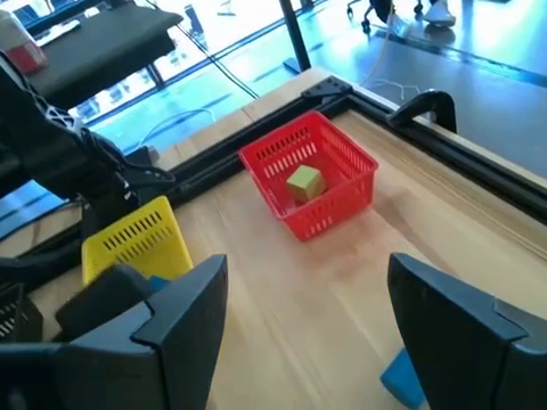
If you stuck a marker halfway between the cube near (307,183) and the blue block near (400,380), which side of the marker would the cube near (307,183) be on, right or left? left
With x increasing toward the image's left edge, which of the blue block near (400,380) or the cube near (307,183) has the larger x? the cube
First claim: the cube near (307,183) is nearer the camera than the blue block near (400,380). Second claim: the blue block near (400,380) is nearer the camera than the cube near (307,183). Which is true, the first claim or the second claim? the second claim
